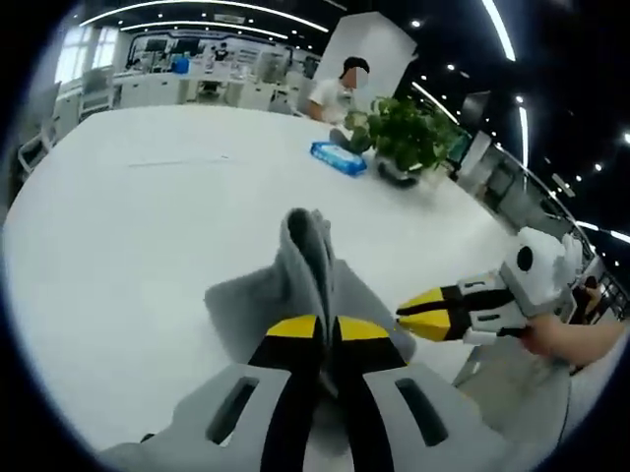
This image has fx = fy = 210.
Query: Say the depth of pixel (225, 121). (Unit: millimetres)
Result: 628
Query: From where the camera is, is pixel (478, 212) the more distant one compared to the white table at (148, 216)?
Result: yes
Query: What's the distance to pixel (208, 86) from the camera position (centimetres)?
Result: 357.3
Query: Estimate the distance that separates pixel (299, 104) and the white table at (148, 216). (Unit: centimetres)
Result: 195.4
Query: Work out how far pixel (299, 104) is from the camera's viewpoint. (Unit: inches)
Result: 69.8
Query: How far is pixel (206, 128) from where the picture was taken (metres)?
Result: 0.529
